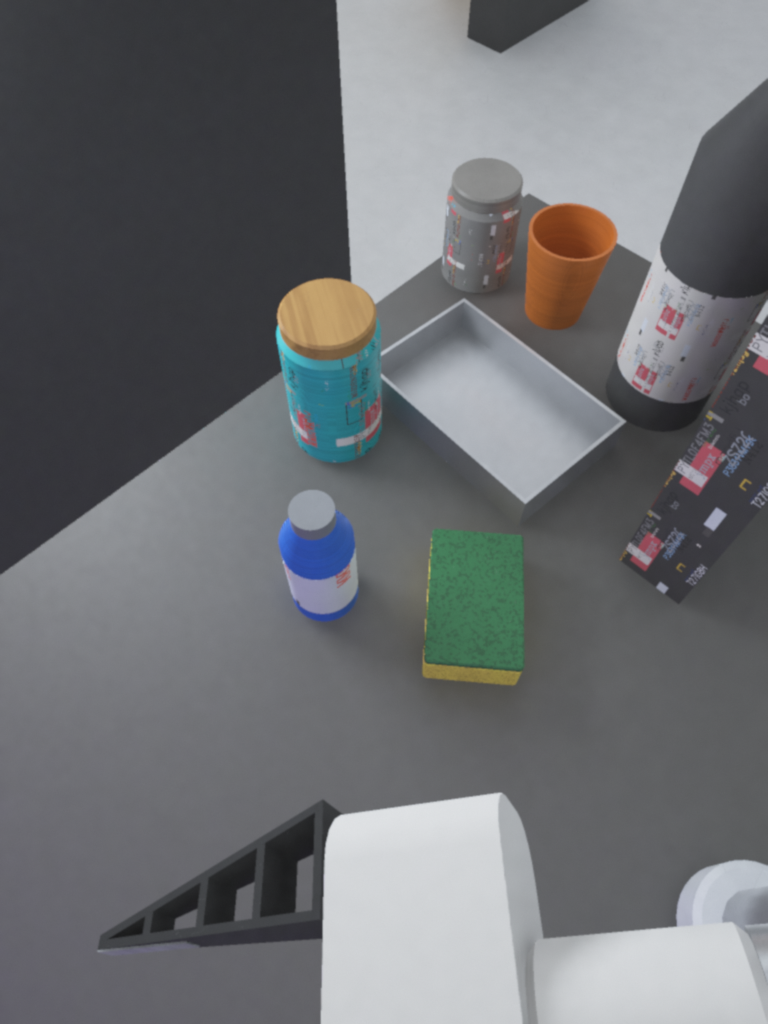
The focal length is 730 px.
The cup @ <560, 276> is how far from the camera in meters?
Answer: 0.642 metres.
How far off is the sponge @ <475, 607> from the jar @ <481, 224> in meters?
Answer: 0.357 metres.
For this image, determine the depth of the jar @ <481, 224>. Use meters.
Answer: 0.657 metres.
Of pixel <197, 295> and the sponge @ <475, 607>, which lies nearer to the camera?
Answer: The sponge @ <475, 607>.
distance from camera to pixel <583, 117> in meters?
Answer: 2.098 metres.
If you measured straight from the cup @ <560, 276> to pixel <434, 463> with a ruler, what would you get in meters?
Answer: 0.201 metres.
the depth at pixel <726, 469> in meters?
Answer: 0.436 metres.
